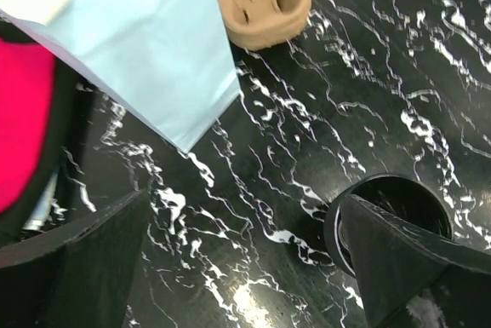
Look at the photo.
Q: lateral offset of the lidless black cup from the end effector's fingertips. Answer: 13.1 cm to the right.
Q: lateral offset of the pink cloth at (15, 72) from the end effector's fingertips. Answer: 30.1 cm to the left.
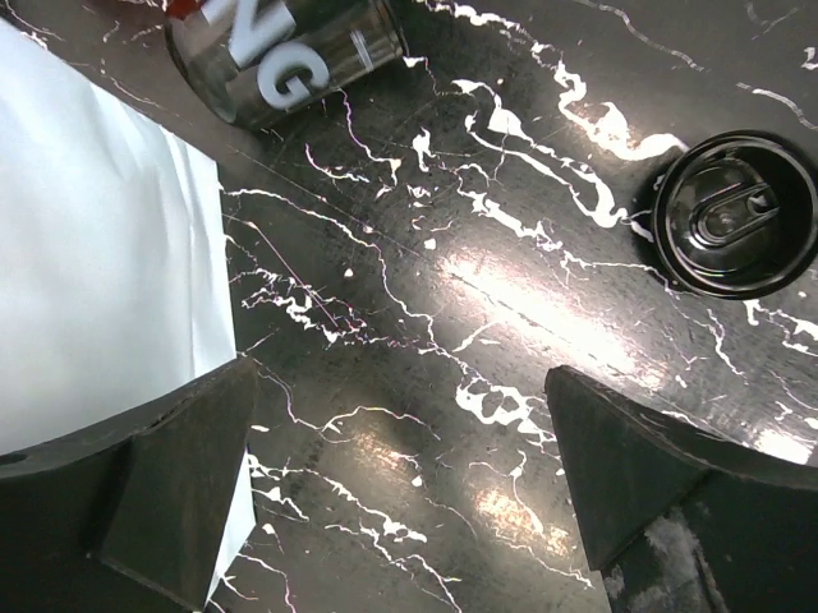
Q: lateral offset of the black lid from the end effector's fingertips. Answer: 18.4 cm to the right.
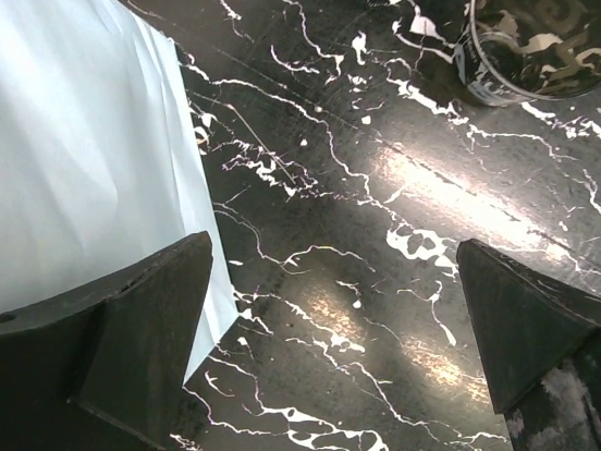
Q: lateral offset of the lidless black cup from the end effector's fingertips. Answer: 14.2 cm to the right.
